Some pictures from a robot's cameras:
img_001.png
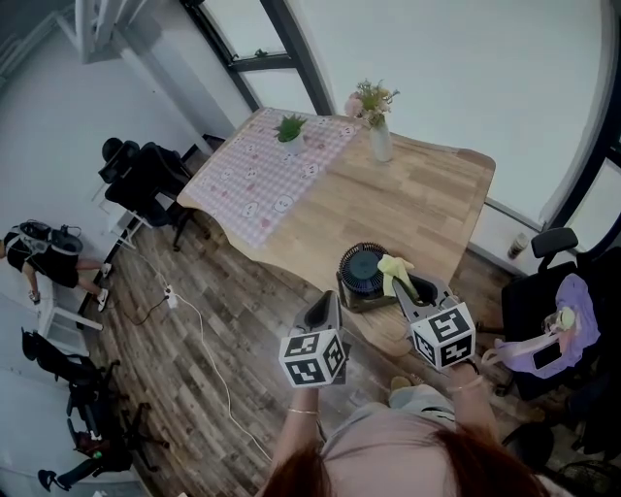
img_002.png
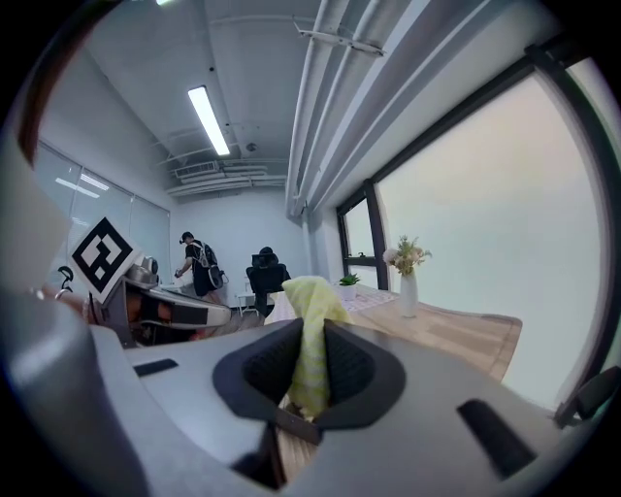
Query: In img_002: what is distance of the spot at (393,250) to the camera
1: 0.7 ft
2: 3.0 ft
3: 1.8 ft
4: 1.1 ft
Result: 3
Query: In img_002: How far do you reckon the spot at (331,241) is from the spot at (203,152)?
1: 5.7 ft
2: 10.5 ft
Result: 2
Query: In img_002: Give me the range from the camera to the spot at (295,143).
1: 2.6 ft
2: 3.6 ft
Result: 2
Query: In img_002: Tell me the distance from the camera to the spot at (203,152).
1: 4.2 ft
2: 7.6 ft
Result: 2
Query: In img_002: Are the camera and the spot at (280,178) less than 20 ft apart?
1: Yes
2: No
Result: 1
